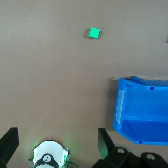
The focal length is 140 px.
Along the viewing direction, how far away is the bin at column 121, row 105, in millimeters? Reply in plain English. The distance from the camera to the bin at column 121, row 105 is 574 millimeters.
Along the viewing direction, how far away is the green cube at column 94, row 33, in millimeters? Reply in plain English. The distance from the camera to the green cube at column 94, row 33 is 538 millimeters.
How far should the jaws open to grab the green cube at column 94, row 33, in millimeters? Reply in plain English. Width-wise, the green cube at column 94, row 33 comes in at 36 millimeters.
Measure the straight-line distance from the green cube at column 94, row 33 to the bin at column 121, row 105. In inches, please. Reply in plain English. The green cube at column 94, row 33 and the bin at column 121, row 105 are 12.5 inches apart.
